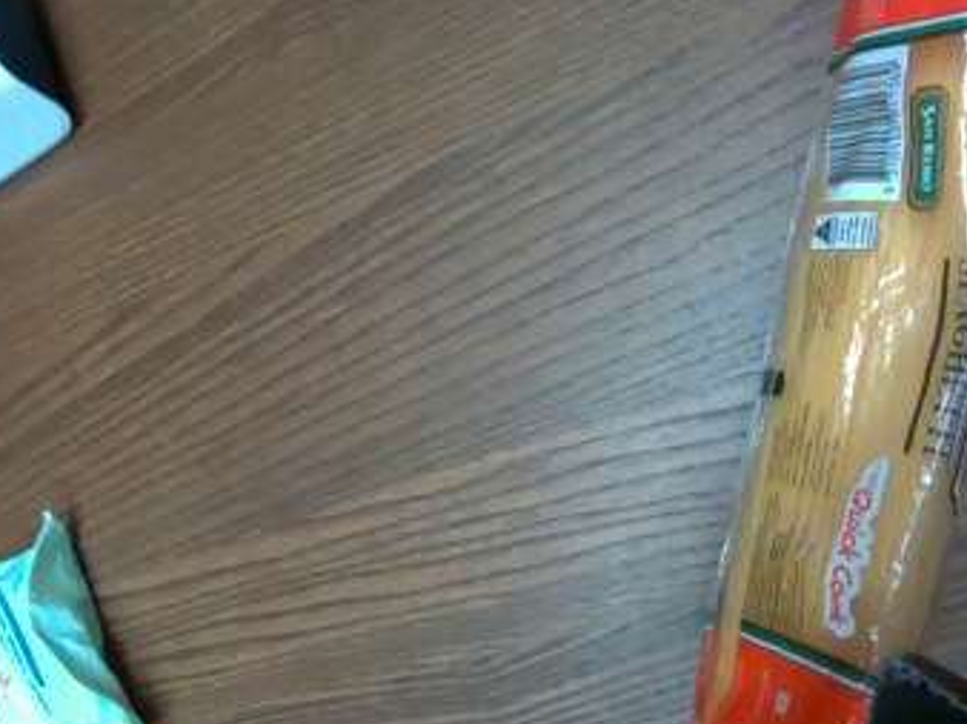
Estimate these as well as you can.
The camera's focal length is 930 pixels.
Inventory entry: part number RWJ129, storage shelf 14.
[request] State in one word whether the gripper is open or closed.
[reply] Open
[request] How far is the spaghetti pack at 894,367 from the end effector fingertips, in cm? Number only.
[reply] 21.4
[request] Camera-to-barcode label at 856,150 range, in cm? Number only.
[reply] 27.2
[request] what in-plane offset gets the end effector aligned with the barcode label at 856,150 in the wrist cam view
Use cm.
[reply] right 13.0, then up 1.5
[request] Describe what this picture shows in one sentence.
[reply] A clear and red pack of pasta lies on the right of a brown wood-grain surface, with a pale green packet at the lower left and a black and white object at the upper left, both partly out of view.
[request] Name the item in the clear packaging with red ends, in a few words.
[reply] A pack of San Remo spaghetti
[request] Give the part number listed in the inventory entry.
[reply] The part number is RWJ129.
